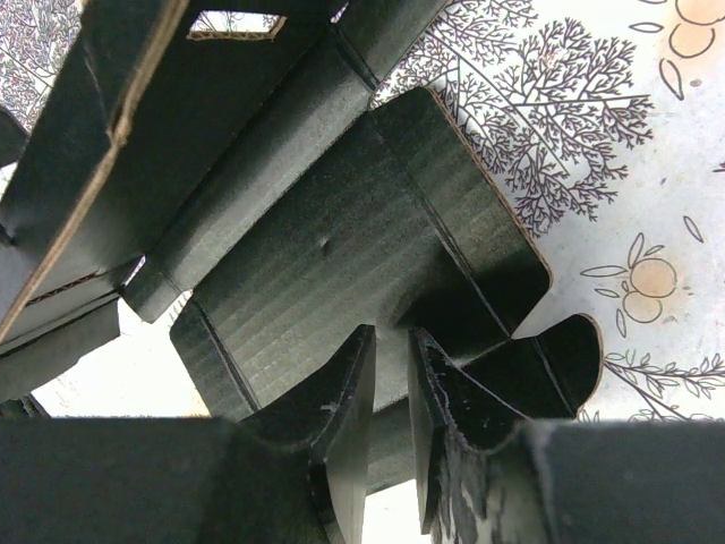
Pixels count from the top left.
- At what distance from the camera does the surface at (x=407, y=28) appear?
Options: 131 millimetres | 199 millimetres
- 131 millimetres
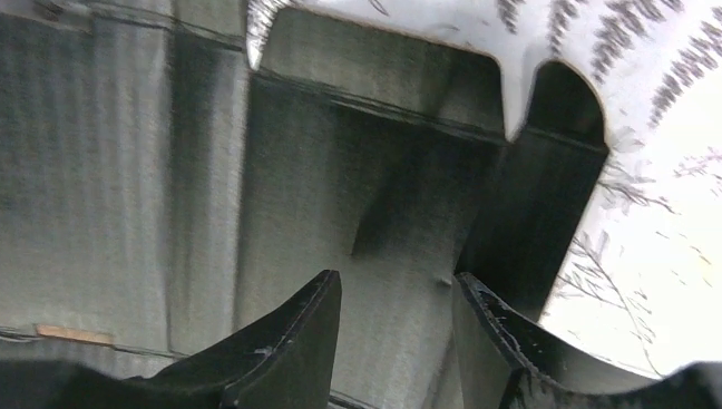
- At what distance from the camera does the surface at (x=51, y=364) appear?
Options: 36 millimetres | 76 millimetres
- 36 millimetres
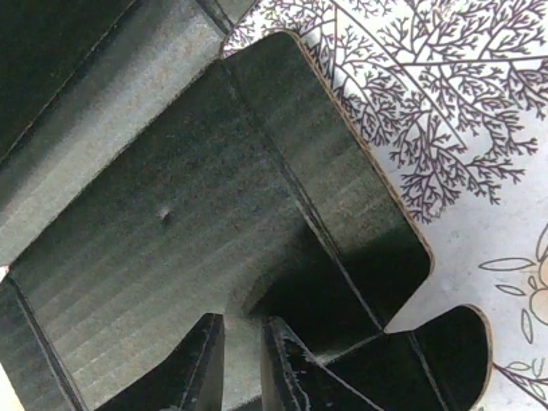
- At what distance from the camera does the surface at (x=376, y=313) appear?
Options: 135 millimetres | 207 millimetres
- 135 millimetres
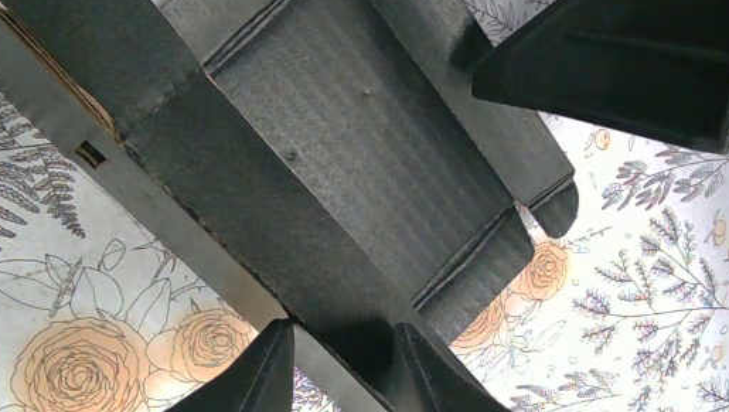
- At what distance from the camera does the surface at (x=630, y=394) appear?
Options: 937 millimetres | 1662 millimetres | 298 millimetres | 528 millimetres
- 298 millimetres
